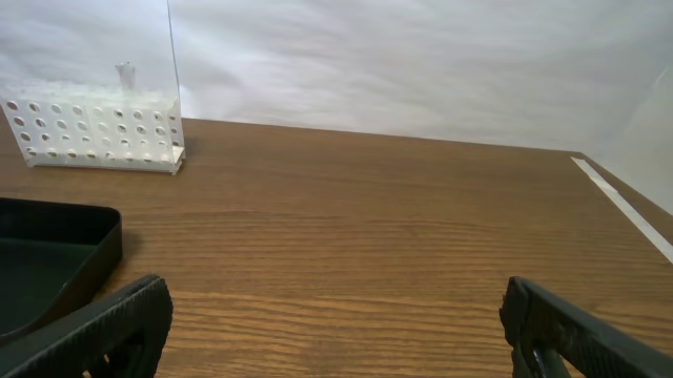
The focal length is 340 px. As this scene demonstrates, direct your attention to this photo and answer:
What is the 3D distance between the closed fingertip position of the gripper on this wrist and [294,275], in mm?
239

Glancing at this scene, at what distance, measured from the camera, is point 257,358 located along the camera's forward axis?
25.4 cm

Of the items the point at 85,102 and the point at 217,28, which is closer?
the point at 85,102

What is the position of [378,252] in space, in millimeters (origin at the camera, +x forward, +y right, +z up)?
(369, 44, -65)

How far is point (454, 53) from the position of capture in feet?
1.846

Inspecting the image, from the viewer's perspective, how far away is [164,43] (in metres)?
0.537

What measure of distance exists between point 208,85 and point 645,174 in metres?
0.777

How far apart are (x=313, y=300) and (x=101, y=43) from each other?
0.529m

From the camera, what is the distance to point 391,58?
564 mm

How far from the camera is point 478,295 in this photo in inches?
13.17

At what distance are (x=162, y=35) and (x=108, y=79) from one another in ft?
0.407

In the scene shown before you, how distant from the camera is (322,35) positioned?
0.541 meters

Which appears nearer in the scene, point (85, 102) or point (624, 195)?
point (85, 102)

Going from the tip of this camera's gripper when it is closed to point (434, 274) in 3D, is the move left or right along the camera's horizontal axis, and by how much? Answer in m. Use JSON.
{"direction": "right", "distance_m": 0.100}

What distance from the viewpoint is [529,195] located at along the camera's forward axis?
51.3cm

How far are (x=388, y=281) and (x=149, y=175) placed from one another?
1.072 ft

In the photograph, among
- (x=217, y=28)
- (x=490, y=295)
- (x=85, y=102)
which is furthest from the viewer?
(x=217, y=28)

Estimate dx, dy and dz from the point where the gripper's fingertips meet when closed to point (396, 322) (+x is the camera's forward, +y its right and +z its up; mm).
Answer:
(198, 51, -84)

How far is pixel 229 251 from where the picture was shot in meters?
0.344

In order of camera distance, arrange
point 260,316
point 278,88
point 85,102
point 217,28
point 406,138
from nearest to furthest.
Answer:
point 260,316 < point 85,102 < point 217,28 < point 278,88 < point 406,138

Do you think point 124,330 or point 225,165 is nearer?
point 124,330

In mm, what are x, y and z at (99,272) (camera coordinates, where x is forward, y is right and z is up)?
(279, -195, -66)

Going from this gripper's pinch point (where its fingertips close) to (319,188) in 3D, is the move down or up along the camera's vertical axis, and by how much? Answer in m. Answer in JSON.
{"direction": "up", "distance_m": 0.034}

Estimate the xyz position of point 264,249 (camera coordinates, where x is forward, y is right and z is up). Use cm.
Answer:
(35.1, -7.4, -5.8)

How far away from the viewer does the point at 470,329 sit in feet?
0.985

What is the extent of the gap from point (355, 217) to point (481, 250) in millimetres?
148

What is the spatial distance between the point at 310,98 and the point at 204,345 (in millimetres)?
445
